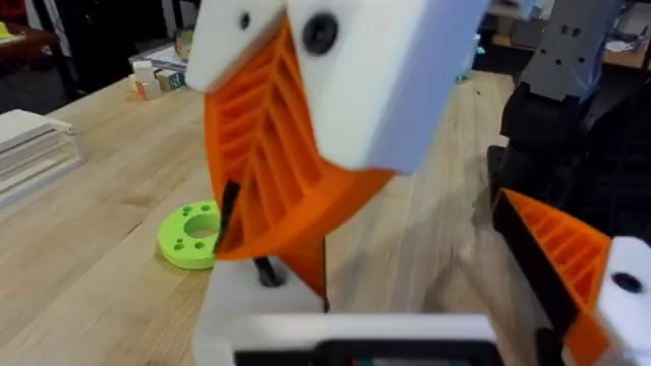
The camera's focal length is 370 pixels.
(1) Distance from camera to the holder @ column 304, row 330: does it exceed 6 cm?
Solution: Yes
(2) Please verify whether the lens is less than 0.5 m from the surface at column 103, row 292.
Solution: Yes
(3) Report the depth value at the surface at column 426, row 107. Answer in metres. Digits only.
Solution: 0.102
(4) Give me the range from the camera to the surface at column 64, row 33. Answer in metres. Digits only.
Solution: 2.269
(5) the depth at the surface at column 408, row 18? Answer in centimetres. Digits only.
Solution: 8.8
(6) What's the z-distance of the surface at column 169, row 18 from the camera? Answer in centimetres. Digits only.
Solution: 274.9
